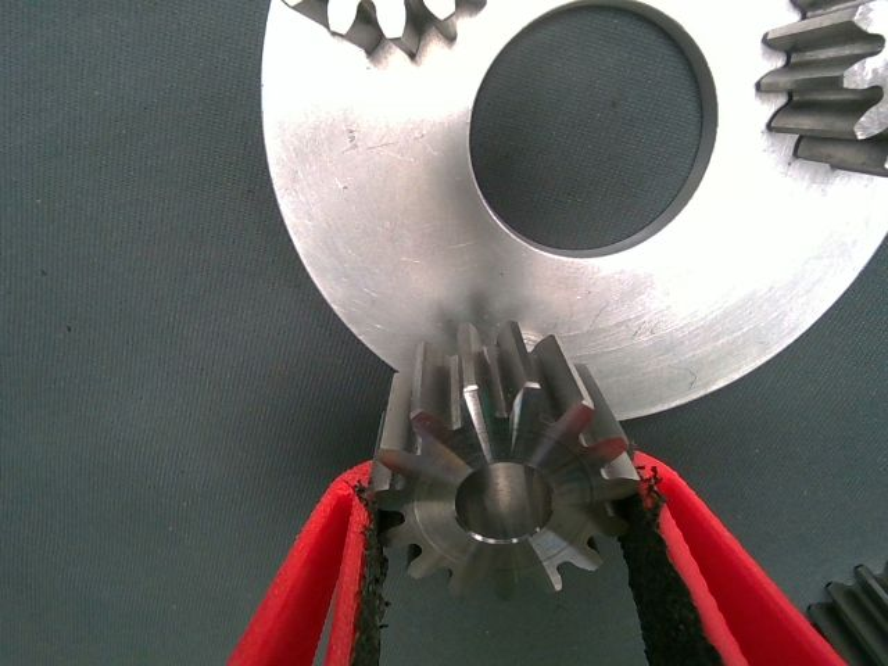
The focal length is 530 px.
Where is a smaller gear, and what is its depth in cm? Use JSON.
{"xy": [365, 21], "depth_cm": 8.2}
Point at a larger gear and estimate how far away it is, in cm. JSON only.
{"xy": [504, 465], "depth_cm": 8.4}
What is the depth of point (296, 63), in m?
0.104
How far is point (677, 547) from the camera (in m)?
0.071
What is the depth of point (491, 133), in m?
0.114
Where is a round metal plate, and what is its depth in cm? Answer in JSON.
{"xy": [670, 312], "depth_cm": 12.3}
